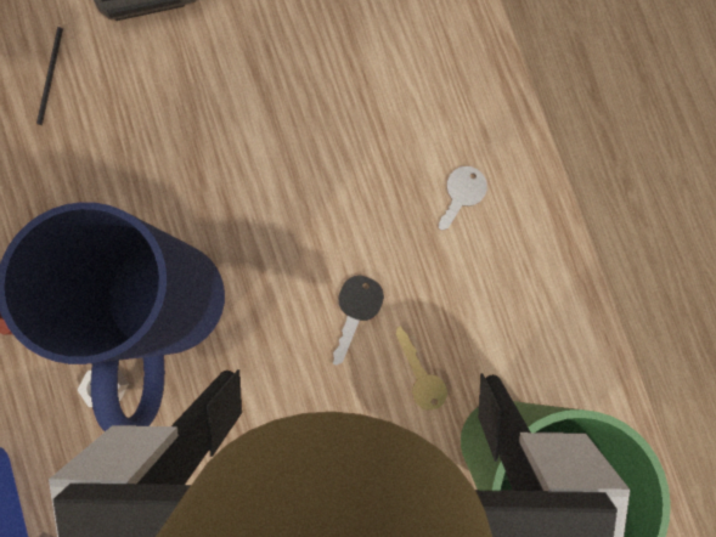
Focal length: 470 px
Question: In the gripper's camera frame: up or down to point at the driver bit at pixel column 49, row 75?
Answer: Up

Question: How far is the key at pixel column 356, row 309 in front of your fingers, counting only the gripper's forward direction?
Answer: ~0.116 m

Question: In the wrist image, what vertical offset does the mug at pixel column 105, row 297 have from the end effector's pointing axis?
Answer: 0.010 m up

